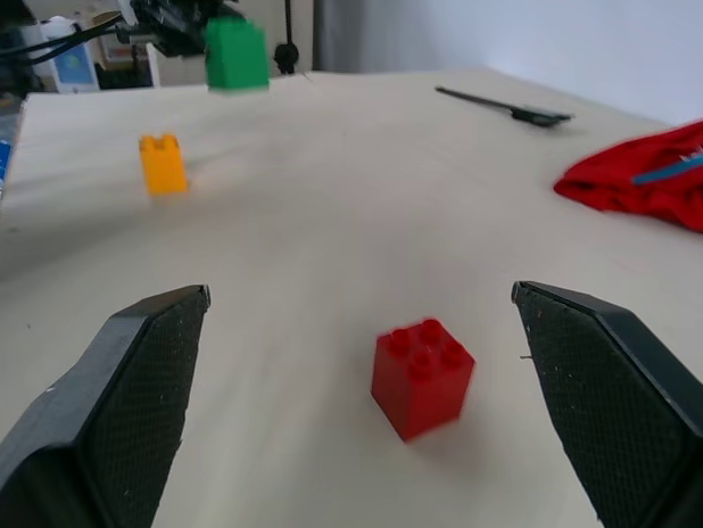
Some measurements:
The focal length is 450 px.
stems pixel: Not in the image.
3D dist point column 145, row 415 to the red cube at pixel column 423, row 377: 4.8 inches.
